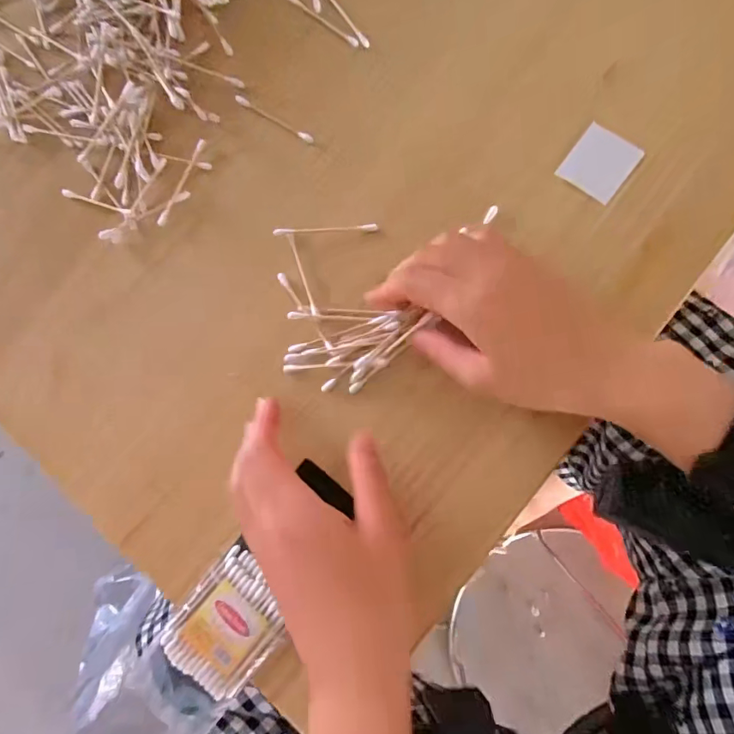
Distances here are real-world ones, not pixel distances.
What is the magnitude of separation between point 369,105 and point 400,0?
8.0 centimetres

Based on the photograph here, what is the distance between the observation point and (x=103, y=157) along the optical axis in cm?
36.4

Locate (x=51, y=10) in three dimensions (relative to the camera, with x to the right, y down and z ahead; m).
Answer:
(-0.252, -0.284, 0.387)

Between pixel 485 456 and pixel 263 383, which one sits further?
pixel 263 383

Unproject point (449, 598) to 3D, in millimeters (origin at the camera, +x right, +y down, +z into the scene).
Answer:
(51, 142, 299)

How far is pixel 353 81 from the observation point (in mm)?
352

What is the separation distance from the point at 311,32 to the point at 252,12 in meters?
0.050

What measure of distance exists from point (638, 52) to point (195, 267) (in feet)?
1.135

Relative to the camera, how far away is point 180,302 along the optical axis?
14.43 inches

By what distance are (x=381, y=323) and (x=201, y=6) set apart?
278 millimetres

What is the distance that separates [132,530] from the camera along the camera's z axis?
1.125 feet

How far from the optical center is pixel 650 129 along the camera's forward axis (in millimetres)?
322

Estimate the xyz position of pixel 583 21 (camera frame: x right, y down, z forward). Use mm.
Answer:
(149, -237, 334)

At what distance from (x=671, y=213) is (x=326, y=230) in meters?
0.224

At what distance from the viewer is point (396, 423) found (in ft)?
1.034

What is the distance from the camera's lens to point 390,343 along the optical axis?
30.5 cm

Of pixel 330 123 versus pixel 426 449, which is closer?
pixel 426 449

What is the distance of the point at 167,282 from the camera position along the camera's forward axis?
0.367 metres

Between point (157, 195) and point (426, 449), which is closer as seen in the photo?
point (426, 449)

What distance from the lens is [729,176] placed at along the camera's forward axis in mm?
303

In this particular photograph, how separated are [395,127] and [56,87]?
0.271 m
